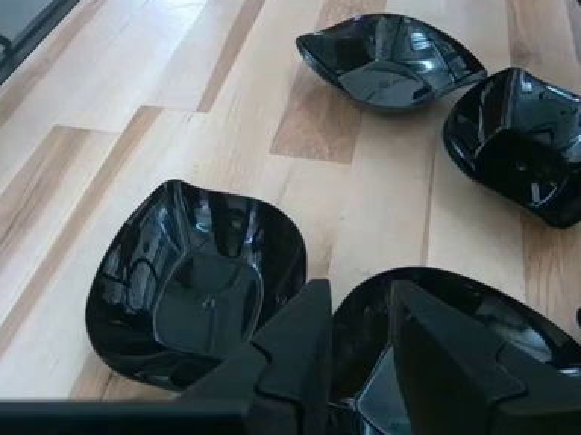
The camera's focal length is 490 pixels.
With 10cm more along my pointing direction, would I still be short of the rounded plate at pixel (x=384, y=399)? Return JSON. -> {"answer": false}
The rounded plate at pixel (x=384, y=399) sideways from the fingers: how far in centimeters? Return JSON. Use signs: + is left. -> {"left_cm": -1.4}
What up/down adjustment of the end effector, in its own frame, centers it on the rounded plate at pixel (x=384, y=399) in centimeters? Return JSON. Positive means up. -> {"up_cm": -6.9}
